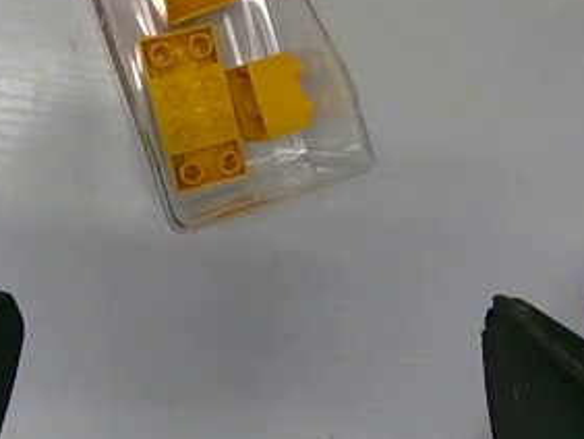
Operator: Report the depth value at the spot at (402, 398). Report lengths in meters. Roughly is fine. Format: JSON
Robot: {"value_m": 0.39}
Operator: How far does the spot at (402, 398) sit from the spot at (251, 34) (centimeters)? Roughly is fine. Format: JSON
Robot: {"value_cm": 18}
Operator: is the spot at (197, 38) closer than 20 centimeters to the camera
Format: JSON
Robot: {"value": false}
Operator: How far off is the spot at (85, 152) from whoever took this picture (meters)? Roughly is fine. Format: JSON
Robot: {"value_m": 0.34}
